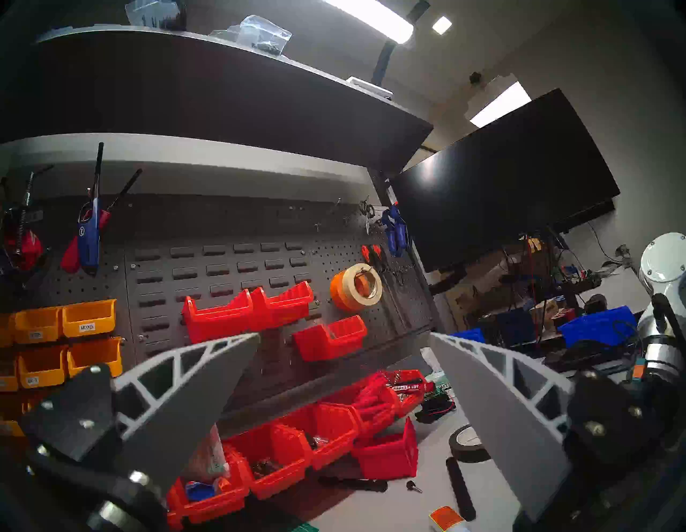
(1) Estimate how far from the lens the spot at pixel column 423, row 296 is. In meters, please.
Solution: about 1.000 m
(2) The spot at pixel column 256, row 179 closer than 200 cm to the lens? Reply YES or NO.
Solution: YES
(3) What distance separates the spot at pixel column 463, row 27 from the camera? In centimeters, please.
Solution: about 169.9 cm
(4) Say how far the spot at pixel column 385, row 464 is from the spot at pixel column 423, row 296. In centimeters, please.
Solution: about 66.0 cm
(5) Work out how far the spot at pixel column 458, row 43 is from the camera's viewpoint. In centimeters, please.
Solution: about 185.9 cm
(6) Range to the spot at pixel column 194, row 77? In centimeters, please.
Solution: about 50.2 cm
